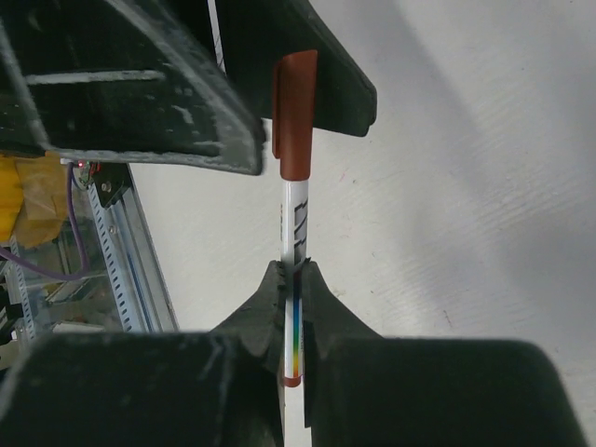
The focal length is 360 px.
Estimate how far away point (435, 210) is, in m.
0.219
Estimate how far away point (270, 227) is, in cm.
30.1
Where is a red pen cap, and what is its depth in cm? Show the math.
Pixel: (294, 74)
Opposite edges: (290, 180), (296, 53)
Apparent span = sqrt((296 - 290)^2 + (180 - 53)^2) = 127 px
Actual span ≈ 4.0 cm
Distance from the camera = focal length * actual span / apparent span = 360 * 4.0 / 127 = 11.3 cm
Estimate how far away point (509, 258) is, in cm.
19.6
